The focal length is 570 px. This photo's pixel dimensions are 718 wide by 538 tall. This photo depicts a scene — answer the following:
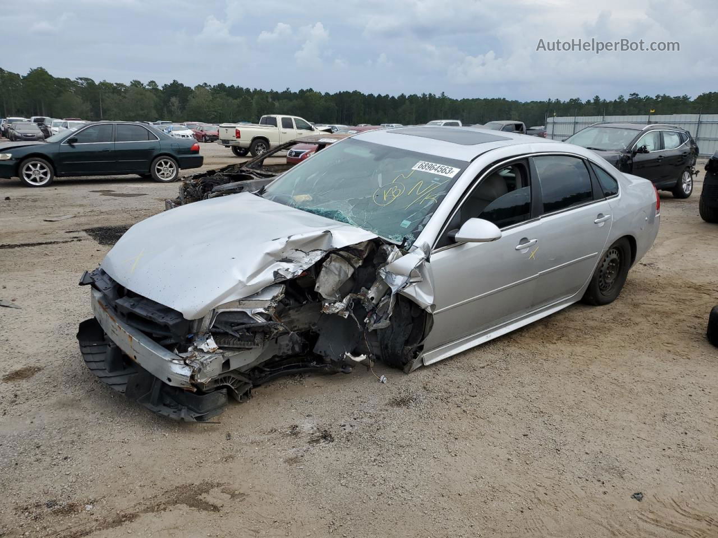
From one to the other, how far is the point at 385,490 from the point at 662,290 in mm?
4719

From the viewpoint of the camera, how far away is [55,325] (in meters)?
4.73

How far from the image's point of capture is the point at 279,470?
2.99 meters

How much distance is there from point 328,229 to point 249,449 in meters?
1.37

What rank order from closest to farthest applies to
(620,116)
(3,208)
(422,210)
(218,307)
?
(218,307) < (422,210) < (3,208) < (620,116)

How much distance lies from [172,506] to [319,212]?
2.19 m

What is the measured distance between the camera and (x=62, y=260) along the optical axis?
6766mm

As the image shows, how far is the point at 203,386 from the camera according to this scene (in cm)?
319

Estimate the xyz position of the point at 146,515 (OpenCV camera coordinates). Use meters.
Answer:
(-0.98, 1.14, 2.63)

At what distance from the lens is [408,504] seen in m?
2.79

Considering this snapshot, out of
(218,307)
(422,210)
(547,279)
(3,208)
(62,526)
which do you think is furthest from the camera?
(3,208)

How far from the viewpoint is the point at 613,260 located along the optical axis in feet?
17.9

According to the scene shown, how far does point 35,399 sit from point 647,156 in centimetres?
1185

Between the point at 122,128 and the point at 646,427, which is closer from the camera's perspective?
the point at 646,427

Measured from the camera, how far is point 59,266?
256 inches

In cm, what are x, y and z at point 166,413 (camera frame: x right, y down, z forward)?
(-109, 81, 322)

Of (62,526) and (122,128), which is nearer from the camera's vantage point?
(62,526)

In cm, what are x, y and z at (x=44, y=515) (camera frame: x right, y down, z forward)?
(-143, 112, 260)

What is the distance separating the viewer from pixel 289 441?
324 centimetres

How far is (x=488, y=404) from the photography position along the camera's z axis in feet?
12.3

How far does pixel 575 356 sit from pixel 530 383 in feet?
2.27

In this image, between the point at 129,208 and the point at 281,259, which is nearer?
the point at 281,259

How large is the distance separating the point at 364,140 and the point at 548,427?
278 cm
